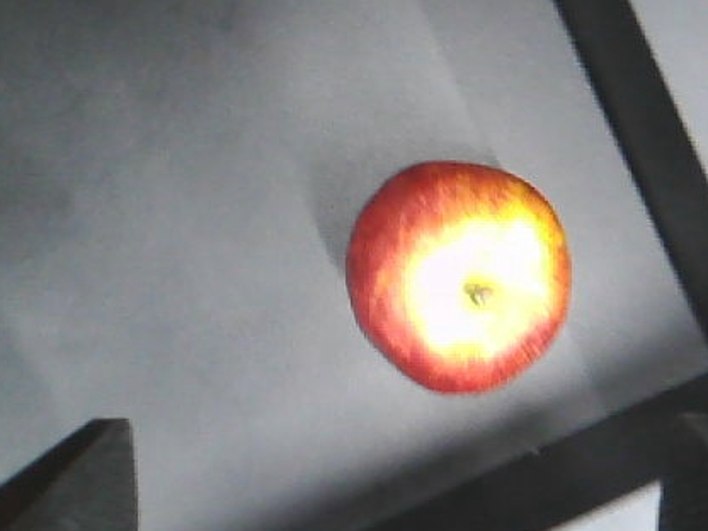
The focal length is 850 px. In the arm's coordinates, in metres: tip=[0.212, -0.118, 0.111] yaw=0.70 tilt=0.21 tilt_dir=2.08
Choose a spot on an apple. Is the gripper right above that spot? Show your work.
Apple: at (456, 262)
Where the gripper would land: (373, 304)
Offset right in the image ~ 0.024 m
Offset up in the image ~ 0.014 m
Image right, in the arm's axes = (cos(yaw), sin(yaw)) = (cos(0.70), sin(0.70)) = (0.765, 0.644)
Image up, in the arm's axes = (-sin(yaw), cos(yaw)) = (-0.644, 0.765)
Move = offset right * image right + offset up * image up = 0.024 * (0.765, 0.644) + 0.014 * (-0.644, 0.765) = (0.009, 0.026) m
Goal = tip + move = (0.212, -0.118) + (0.009, 0.026) = (0.221, -0.092) m
Length of the move = sqrt(0.009**2 + 0.026**2) = 0.028 m
Lined up (within 0.02 m)? 0.028 >= 0.02, so no
